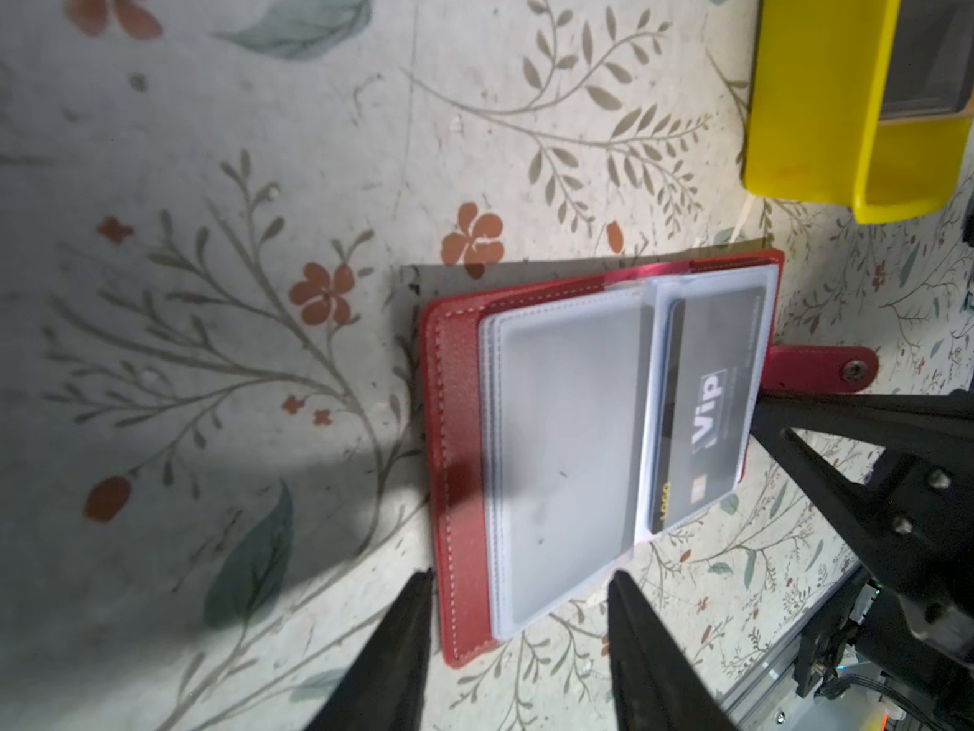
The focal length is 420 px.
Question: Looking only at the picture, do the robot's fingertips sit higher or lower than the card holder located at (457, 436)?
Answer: Lower

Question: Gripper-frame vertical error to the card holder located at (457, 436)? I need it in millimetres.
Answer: Up: 27 mm

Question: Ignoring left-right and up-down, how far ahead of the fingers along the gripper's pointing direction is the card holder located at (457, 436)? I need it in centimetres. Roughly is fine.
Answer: 2 cm

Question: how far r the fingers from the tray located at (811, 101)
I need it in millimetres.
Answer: 156 mm

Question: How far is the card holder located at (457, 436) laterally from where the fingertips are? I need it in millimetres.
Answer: Left: 14 mm

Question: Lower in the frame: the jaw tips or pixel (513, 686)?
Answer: Pixel (513, 686)

